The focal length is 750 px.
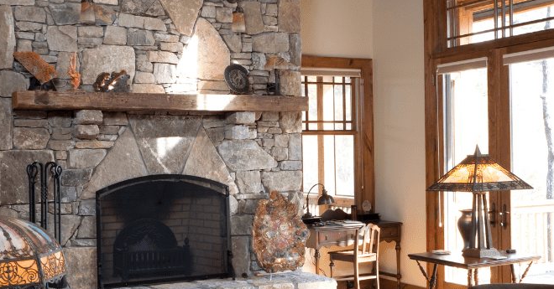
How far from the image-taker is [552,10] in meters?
5.77

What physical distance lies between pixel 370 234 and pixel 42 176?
2.99 m

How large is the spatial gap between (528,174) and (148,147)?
3.01 m

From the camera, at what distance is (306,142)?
7.47 meters

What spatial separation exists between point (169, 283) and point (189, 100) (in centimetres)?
137

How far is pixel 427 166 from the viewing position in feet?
22.8

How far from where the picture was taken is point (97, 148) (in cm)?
549

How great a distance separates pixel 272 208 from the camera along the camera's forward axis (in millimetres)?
5797

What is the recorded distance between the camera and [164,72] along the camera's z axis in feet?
18.8

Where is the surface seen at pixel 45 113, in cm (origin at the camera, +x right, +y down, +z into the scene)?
(-163, -22, 534)

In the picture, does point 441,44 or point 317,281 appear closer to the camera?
point 317,281

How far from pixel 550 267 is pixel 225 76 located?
2927 mm

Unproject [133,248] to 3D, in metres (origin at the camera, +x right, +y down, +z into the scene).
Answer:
(-1.06, 0.77, 5.60)

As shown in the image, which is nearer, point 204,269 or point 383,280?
point 204,269

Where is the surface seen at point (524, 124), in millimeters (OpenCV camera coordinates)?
(2001, -163, 6024)

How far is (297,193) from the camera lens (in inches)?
240

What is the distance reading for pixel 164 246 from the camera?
5.71m

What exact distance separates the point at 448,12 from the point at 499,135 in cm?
127

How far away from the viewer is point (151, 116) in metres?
5.69

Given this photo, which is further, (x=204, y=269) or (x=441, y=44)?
(x=441, y=44)

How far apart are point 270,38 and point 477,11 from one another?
6.11 feet
